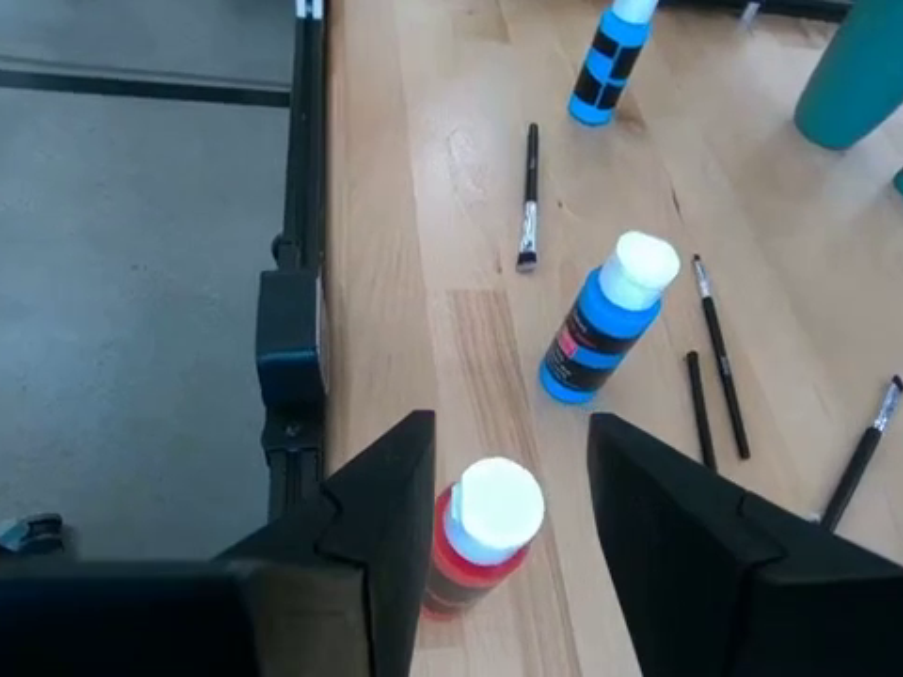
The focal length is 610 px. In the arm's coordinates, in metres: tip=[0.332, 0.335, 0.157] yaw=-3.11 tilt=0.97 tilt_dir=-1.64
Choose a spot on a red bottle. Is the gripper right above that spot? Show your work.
Red bottle: at (478, 536)
Where the gripper would land: (454, 568)
Gap right in the image ~ 0.004 m
Gap up in the image ~ 0.004 m
Image right, in the arm's axes = (cos(yaw), sin(yaw)) = (cos(-3.11), sin(-3.11)) = (-1.000, -0.032)
Image up, in the arm's axes = (-sin(yaw), cos(yaw)) = (0.032, -1.000)
Move = gap right * image right + gap up * image up = 0.004 * (-1.000, -0.032) + 0.004 * (0.032, -1.000) = (-0.004, -0.004) m
New position = tip + move = (0.332, 0.335) + (-0.004, -0.004) = (0.328, 0.331) m
Distance to move = sqrt((-0.004)**2 + (-0.004)**2) = 0.006 m
Lined up (within 0.02 m)? 0.006 < 0.02, so yes
